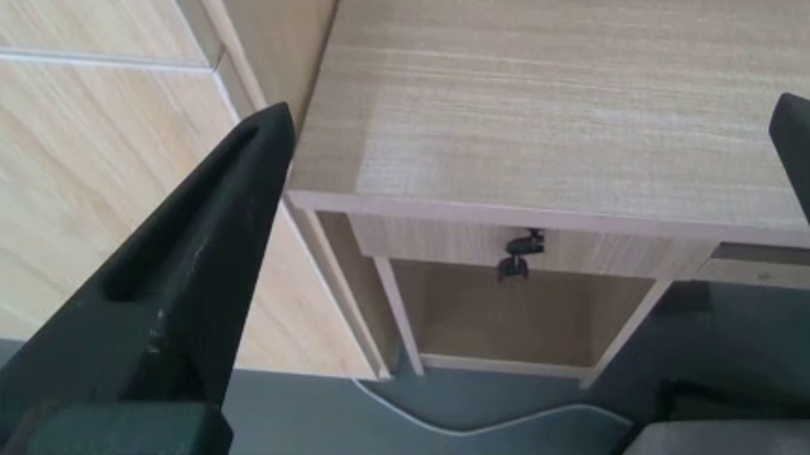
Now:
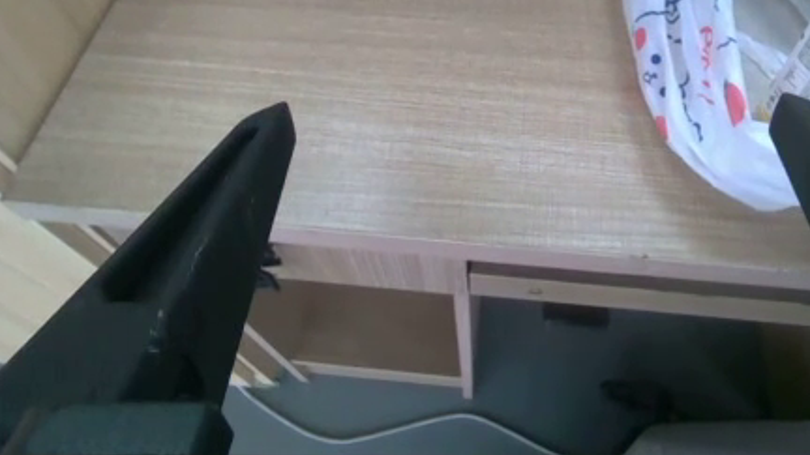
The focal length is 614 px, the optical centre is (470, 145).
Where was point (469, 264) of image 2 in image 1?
[720, 247]
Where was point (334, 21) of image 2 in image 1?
[567, 12]
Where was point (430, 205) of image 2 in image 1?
[715, 190]
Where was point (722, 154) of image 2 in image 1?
out of view
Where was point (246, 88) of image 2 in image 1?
[499, 78]
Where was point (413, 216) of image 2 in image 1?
[702, 201]
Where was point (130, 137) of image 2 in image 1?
[399, 127]
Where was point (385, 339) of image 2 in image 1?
[510, 332]
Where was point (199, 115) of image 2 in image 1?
[462, 104]
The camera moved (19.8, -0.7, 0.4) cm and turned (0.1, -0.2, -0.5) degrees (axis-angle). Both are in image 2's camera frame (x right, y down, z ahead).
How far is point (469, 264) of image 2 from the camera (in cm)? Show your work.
Match in image 1: (720, 247)
Lens distortion: small
Corrected for the turn = (720, 247) rotated by (-0.1, 0.2, 0.5) degrees = (722, 250)
Parallax in x = 722 − 469 = 253 px
Pixels from centre = 722 − 470 = 252 px
Depth = (focal length × move right − pixels from centre × move ahead) ÷ parallax = (614 × 19.8 − 252 × 0.4) ÷ 253 = (12157.2 − 100.8) ÷ 253 = 12056.4 ÷ 253 = 47.7 cm
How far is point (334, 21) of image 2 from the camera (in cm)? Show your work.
Match in image 1: (567, 12)
Lens distortion: small
Corrected for the turn = (567, 12) rotated by (-0.1, 0.2, 0.5) degrees = (570, 14)
Parallax in x = 570 − 334 = 236 px
Pixels from centre = 570 − 470 = 100 px
Depth = (focal length × move right − pixels from centre × move ahead) ÷ parallax = (614 × 19.8 − 100 × 0.4) ÷ 236 = (12157.2 − 40) ÷ 236 = 12117.2 ÷ 236 = 51.3 cm
